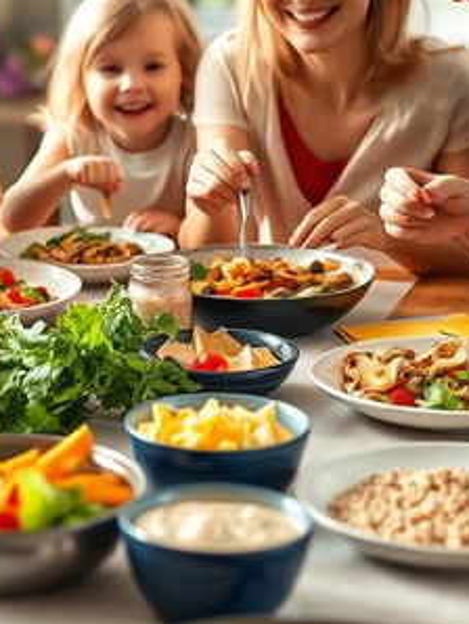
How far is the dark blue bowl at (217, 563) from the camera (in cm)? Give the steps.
Opposite edges: (119, 532), (314, 532)
Physical size ≈ 15.4 cm
Size in the image = 314 - 119 = 195 px
Focal length ≈ 1620 px
Distance from the camera = focal length × physical size / size in the image = 1620 × 15.4 / 195 = 127.9 cm
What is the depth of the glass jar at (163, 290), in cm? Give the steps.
Opposite edges: (177, 253), (178, 328)
Physical size ≈ 9.6 cm
Size in the image = √((178 - 177)² + (328 - 253)²) = 75 px
Distance from the camera = focal length × physical size / size in the image = 1620 × 9.6 / 75 = 207.4 cm
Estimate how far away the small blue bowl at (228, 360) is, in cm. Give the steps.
Opposite edges: (143, 352), (296, 365)
Physical size ≈ 17.5 cm
Size in the image = √((296 - 143)² + (365 - 352)²) = 154 px
Distance from the camera = focal length × physical size / size in the image = 1620 × 17.5 / 154 = 184.1 cm
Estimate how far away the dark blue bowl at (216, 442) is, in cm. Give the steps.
Opposite edges: (124, 427), (310, 434)
Physical size ≈ 17.5 cm
Size in the image = √((310 - 124)² + (434 - 427)²) = 186 px
Distance from the camera = focal length × physical size / size in the image = 1620 × 17.5 / 186 = 152.4 cm
